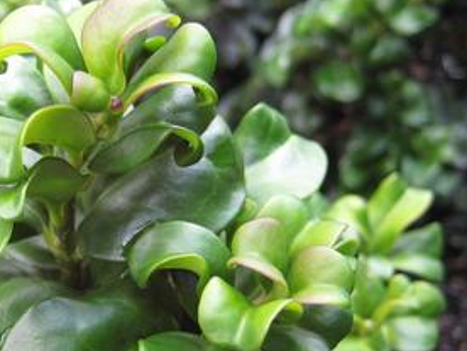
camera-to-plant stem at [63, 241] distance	42.3 cm
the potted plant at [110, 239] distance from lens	41.2 cm
